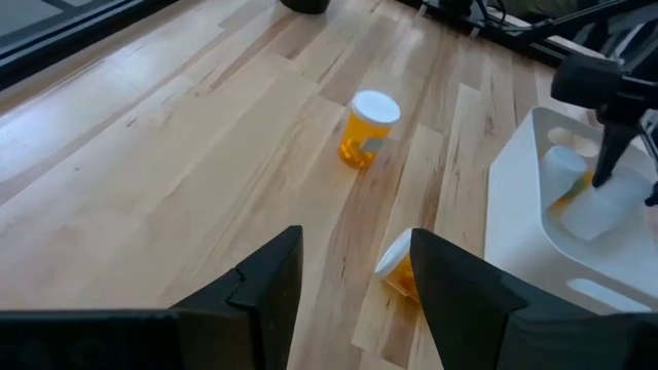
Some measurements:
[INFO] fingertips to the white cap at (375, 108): 9 inches
